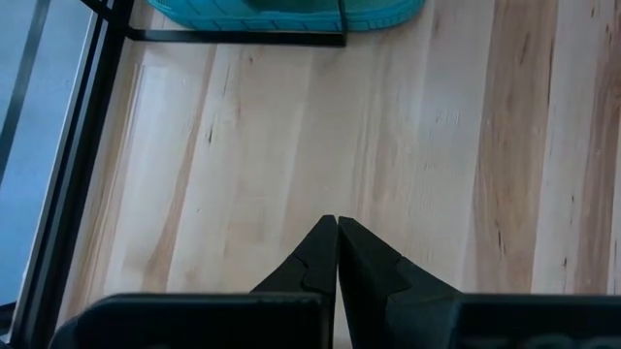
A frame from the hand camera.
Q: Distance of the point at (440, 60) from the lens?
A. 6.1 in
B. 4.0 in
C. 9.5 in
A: C
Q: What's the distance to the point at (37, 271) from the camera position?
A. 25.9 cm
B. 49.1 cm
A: A
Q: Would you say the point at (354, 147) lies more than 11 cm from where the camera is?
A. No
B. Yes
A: B
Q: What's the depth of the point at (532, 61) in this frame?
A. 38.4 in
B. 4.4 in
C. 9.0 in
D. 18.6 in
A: C
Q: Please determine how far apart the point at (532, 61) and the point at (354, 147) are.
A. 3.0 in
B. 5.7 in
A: B
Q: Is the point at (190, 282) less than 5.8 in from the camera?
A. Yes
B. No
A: B
